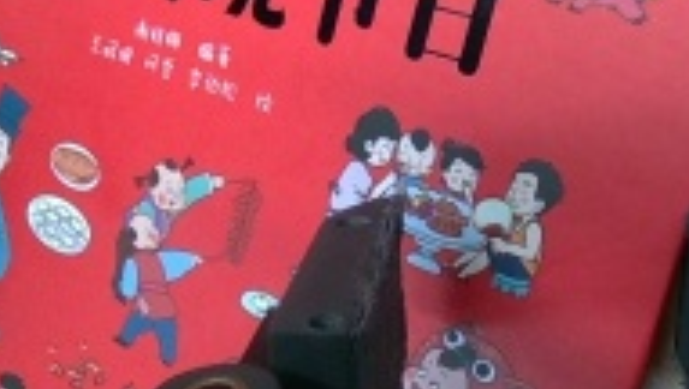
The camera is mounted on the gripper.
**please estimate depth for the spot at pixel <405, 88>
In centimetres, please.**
11.1

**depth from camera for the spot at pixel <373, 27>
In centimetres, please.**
11.8

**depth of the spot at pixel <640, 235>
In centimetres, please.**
9.1

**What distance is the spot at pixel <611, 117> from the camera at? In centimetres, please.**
9.2

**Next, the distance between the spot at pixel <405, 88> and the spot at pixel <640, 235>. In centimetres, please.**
3.9

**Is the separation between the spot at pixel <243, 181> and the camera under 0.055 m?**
No.

